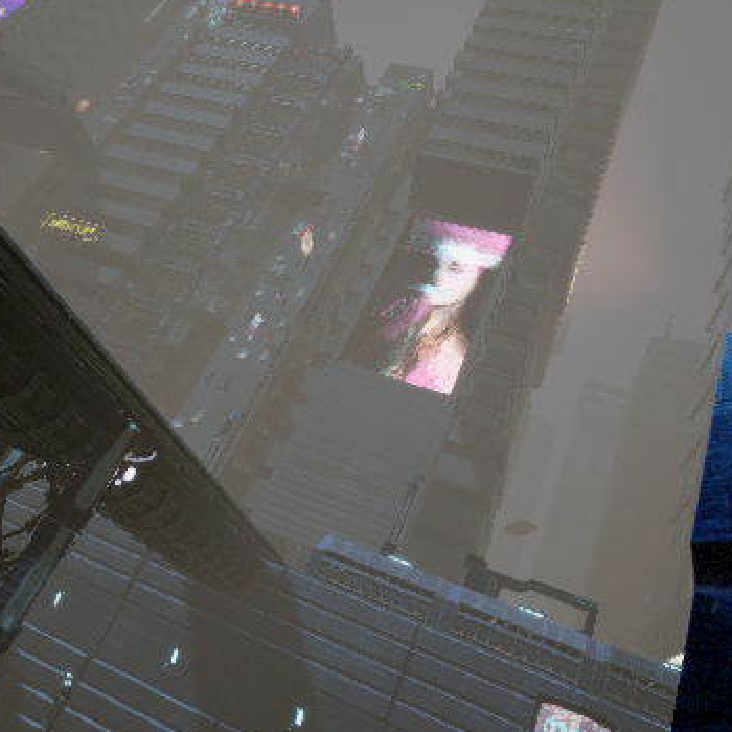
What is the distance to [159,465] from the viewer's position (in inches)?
735

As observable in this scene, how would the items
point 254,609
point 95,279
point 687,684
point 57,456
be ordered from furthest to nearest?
point 95,279 → point 254,609 → point 57,456 → point 687,684

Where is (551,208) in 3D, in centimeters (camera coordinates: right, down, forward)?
(1539, -1326, 5505)

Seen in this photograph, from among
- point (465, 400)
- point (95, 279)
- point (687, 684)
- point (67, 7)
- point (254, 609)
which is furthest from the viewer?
point (67, 7)

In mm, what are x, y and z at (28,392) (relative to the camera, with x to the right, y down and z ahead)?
(-6775, 490, 13534)

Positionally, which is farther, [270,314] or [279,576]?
[270,314]

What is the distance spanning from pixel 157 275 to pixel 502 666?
1613 inches

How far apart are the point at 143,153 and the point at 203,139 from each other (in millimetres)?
5400

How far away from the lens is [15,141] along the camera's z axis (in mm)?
60248

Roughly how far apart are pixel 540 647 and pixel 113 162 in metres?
51.8

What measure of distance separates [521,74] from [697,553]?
6017 cm

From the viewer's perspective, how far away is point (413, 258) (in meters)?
63.3

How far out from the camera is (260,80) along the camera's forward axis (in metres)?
61.2

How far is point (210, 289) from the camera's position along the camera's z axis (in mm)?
53060

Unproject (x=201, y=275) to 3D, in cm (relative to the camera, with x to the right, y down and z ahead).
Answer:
(-1285, -724, 5228)

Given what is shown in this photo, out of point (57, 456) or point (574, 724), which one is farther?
point (574, 724)

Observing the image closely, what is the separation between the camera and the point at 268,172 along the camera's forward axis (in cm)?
5644

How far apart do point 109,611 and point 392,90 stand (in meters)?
51.8

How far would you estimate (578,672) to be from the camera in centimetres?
2559

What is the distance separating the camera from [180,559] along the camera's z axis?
2429cm

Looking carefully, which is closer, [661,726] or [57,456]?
[57,456]

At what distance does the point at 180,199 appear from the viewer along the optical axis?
182 feet

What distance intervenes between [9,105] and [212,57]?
61.9ft
